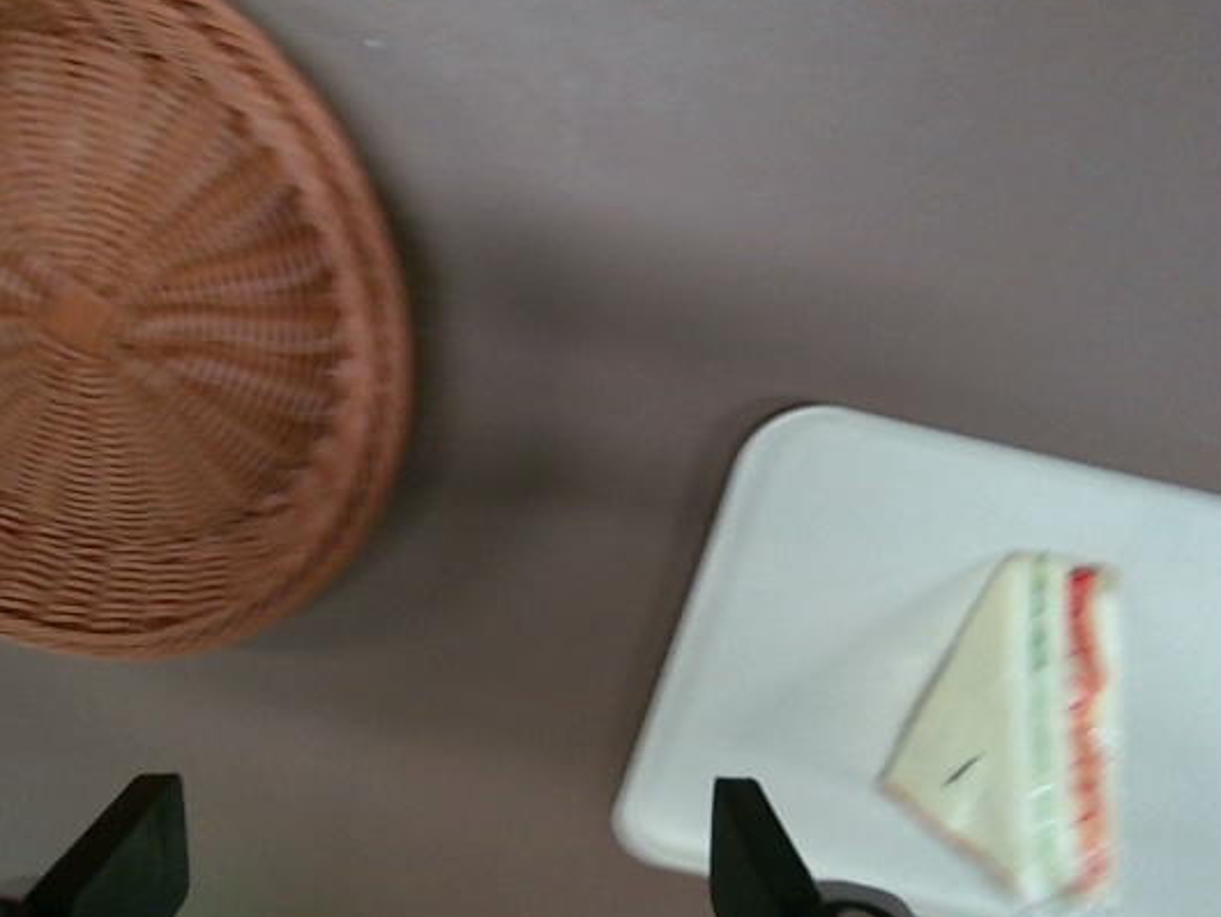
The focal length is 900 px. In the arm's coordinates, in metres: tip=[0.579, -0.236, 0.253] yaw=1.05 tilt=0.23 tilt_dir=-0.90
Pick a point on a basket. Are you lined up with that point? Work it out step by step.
Basket: pixel (56, 282)
Spot straight below the gripper: (540, 406)
Gap right in the picture ≈ -0.206 m
Gap up in the picture ≈ 0.054 m
Picture right, in the arm's axes = (cos(yaw), sin(yaw)) = (cos(1.05), sin(1.05)) = (0.498, 0.867)
Picture up, in the arm's axes = (-sin(yaw), cos(yaw)) = (-0.867, 0.498)
Move = gap right * picture right + gap up * picture up = -0.206 * (0.498, 0.867) + 0.054 * (-0.867, 0.498) = (-0.149, -0.152) m
Goal = tip + move = (0.579, -0.236) + (-0.149, -0.152) = (0.430, -0.388) m
Distance to move = sqrt((-0.149)^2 + (-0.152)^2) = 0.213 m
Lined up (within 0.02 m)? 0.213 >= 0.02, so no
